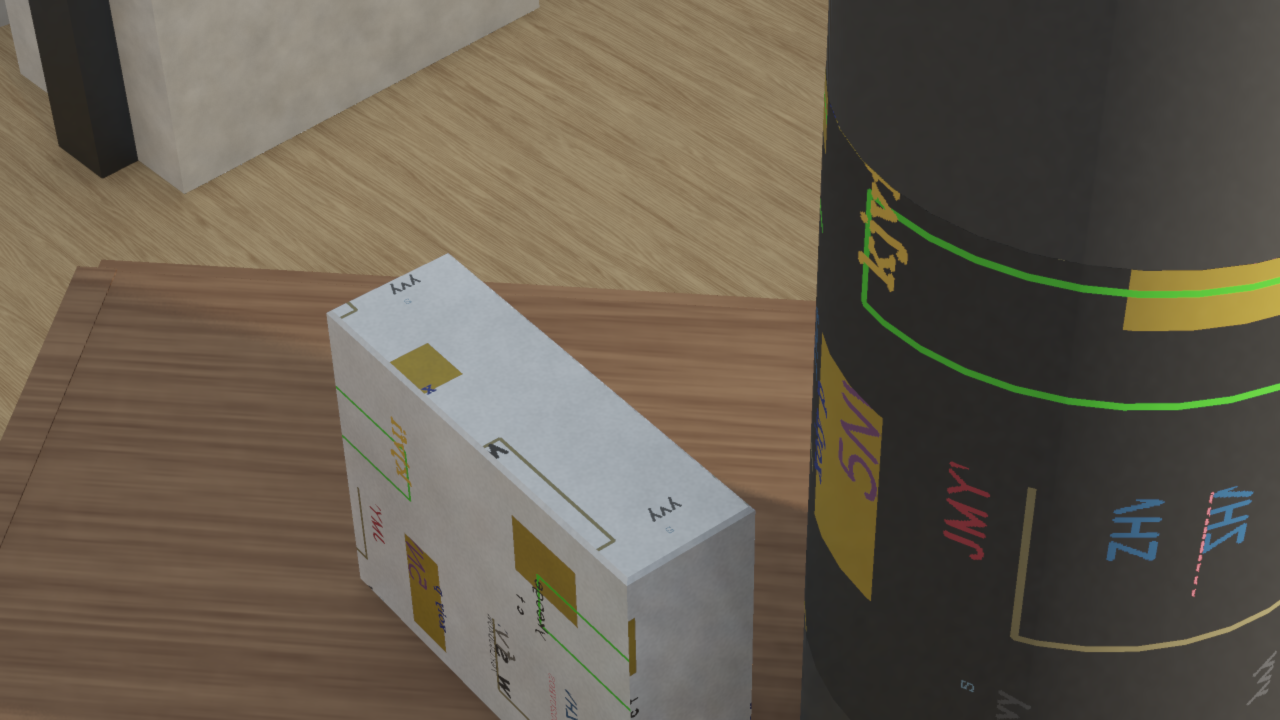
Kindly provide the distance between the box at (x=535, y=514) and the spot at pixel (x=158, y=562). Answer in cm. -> 12.0 centimetres
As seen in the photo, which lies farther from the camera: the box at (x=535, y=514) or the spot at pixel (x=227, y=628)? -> the spot at pixel (x=227, y=628)
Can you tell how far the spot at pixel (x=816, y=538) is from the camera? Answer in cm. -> 41.9 centimetres
